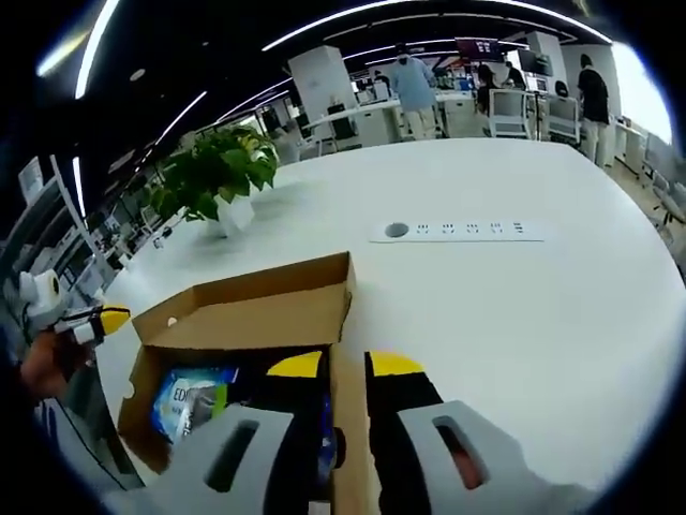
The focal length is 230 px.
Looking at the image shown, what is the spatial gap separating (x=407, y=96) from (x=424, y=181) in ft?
7.05

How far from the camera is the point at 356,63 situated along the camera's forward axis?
432.3cm

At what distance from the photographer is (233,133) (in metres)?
0.46

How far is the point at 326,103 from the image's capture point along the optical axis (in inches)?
174.17

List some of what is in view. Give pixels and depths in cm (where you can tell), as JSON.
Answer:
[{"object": "box wall", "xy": [345, 429]}, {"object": "packet", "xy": [193, 402], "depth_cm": 16.8}]

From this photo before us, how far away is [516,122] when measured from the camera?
1.49m

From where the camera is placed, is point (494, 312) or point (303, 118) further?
point (303, 118)

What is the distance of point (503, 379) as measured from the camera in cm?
15.1

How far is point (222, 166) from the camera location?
446 millimetres

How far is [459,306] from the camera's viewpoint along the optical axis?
232mm

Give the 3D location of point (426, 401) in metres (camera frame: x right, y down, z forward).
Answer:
(0.027, 0.050, 0.060)

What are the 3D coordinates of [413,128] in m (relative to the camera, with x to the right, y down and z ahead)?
(0.792, -1.439, 2.219)

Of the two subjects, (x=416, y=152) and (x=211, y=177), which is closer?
(x=211, y=177)

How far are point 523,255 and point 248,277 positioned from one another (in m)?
0.41

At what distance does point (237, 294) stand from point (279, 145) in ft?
16.11

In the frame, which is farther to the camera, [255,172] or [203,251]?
[203,251]

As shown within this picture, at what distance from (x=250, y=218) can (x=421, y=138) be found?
2341 millimetres

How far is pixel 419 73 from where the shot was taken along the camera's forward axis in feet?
5.48
